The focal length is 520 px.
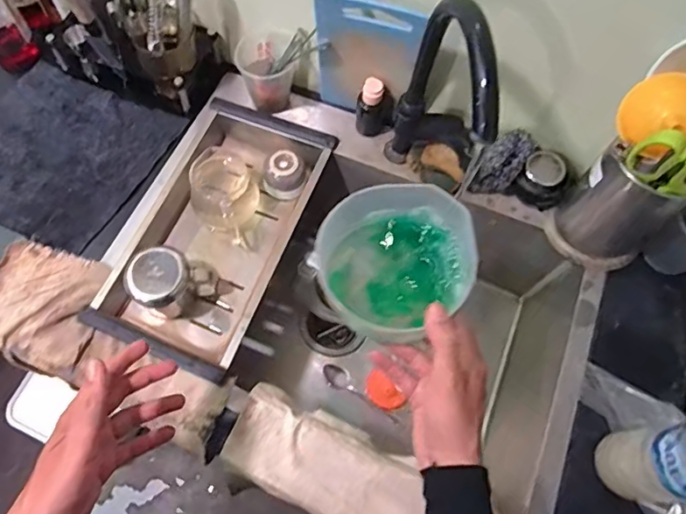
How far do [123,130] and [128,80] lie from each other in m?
0.077

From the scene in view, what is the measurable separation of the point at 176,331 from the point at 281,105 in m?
0.359

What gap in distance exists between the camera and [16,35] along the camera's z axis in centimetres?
77.9

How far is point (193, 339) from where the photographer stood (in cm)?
68.6

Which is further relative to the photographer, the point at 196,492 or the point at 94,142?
the point at 196,492

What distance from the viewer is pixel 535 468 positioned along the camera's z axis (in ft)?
2.057

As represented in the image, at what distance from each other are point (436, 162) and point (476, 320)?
0.319 m

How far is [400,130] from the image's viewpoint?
695mm

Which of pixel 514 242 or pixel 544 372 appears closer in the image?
pixel 544 372

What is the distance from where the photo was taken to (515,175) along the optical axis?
705mm

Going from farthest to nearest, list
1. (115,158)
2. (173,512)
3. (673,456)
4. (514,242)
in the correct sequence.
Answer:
1. (173,512)
2. (514,242)
3. (115,158)
4. (673,456)

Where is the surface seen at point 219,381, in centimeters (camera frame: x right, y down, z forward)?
(-15.0, 14.7, 62.5)

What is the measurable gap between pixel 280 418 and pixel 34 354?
318 millimetres

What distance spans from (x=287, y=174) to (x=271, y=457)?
0.381 m

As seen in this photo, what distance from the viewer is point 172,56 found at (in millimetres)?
689

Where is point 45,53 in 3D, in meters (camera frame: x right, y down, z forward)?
(-0.496, -0.338, 0.795)

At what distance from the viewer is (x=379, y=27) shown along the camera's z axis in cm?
59.3

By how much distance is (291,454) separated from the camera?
23.58 inches

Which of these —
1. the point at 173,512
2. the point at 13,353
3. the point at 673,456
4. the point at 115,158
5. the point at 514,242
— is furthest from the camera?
the point at 173,512

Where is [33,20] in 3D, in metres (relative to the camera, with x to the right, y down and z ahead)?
(-0.537, -0.410, 0.824)

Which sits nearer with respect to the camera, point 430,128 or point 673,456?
point 673,456

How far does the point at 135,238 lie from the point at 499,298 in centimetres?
57.7

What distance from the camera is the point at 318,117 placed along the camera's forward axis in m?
0.778
